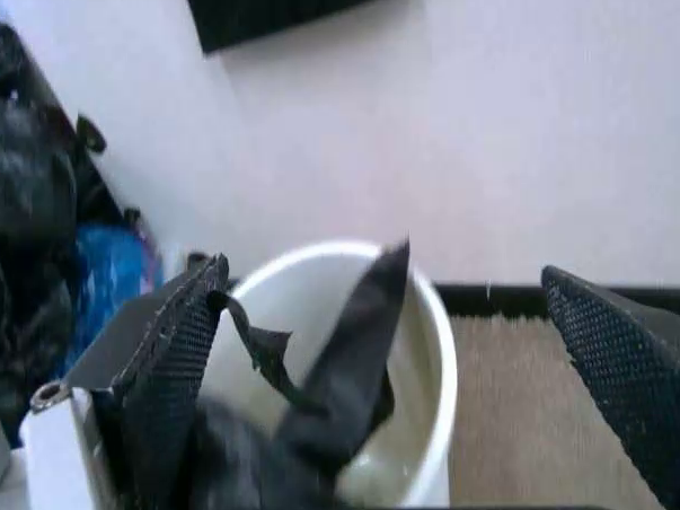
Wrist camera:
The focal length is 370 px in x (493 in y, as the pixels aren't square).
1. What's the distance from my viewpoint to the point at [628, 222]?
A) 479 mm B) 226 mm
A
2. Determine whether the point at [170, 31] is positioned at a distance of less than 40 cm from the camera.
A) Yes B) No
B
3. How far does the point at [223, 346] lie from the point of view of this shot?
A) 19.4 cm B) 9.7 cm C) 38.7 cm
C
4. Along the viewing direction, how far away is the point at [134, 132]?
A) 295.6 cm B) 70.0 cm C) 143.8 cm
B
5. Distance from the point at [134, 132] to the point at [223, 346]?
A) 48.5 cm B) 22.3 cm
A
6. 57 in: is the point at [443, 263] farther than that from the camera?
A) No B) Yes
A
